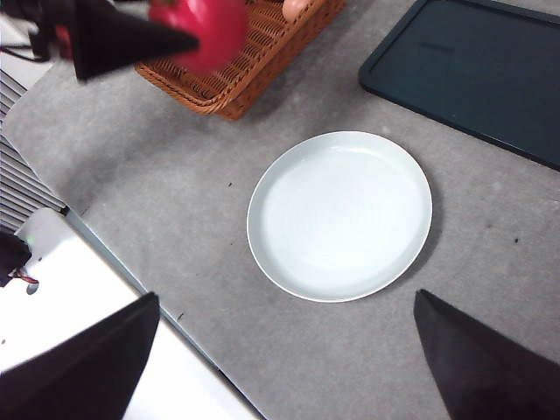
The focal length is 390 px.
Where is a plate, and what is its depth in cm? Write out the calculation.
Location: (340, 214)
Opposite edges: (247, 217), (431, 217)
Span in pixels = 431 - 247 = 184 px
Physical span ≈ 18.5 cm
Distance from the camera = focal length * physical span / span in pixels = 390 * 18.5 / 184 = 39.2 cm
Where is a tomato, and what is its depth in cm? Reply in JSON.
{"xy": [202, 26], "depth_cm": 29.1}
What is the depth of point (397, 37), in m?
0.474
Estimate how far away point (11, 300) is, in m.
0.502
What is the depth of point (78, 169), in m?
0.574
